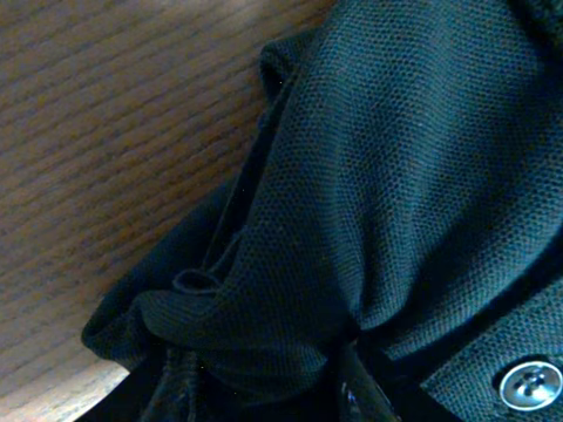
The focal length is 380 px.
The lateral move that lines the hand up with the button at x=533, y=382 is 6.7 cm to the right.
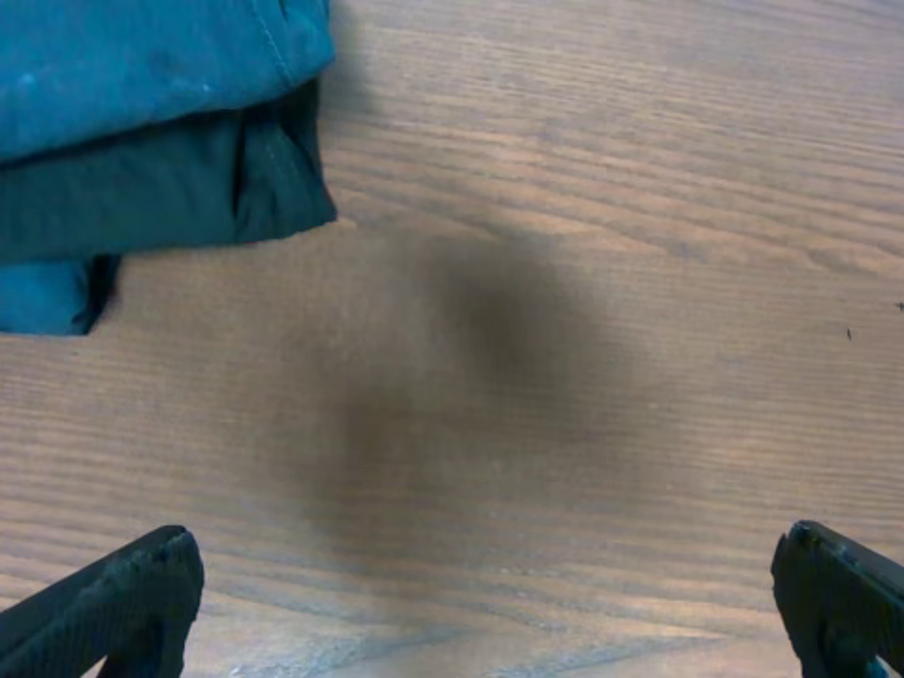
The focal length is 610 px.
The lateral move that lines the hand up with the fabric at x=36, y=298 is 18.1 cm to the left.
